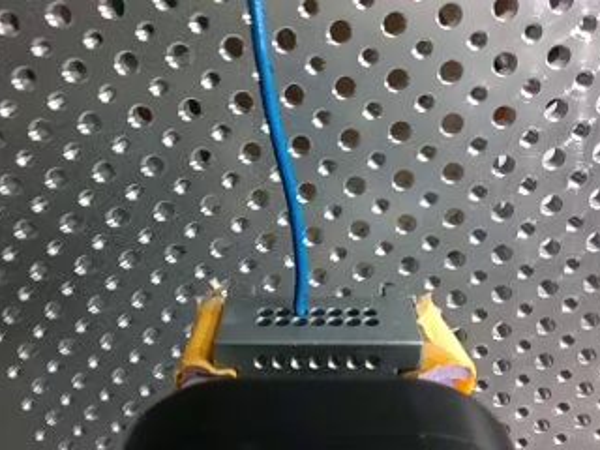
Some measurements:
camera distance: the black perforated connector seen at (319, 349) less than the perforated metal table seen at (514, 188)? Yes
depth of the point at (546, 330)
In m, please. 0.261
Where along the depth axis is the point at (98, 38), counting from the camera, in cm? 21.6
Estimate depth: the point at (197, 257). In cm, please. 24.7
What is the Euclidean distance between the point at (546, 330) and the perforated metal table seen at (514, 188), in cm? 7.5
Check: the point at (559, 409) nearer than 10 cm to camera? No
